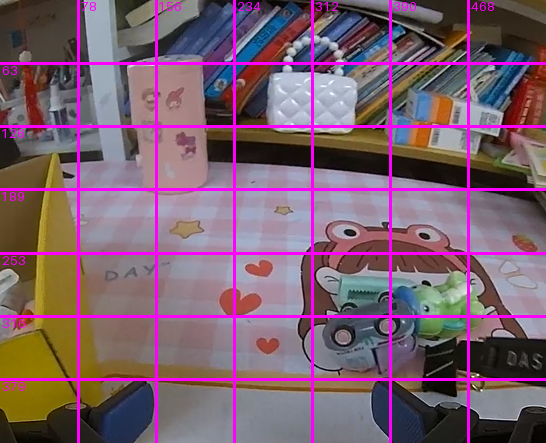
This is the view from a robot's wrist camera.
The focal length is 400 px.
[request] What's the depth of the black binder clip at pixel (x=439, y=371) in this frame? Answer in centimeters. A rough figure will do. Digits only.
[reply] 24
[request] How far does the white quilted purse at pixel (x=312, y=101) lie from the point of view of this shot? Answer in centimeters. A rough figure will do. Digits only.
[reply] 53
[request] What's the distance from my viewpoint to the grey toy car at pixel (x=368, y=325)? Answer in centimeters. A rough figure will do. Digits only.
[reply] 23
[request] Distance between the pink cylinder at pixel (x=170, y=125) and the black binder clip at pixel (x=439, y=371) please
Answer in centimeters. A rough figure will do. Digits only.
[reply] 36
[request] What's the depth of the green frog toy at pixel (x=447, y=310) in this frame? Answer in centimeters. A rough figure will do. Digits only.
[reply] 27
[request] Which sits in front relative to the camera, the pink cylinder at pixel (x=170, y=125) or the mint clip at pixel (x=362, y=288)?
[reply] mint clip
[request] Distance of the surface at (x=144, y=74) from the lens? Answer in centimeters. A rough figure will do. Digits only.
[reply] 39
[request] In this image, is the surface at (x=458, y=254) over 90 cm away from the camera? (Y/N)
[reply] N.
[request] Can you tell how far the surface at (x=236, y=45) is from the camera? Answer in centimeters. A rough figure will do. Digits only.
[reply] 55
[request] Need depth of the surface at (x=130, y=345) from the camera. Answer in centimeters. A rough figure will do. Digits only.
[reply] 26
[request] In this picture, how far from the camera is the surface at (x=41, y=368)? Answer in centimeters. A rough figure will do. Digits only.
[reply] 13
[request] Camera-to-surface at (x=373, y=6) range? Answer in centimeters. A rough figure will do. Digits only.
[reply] 49
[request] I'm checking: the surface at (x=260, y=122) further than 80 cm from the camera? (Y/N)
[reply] N.
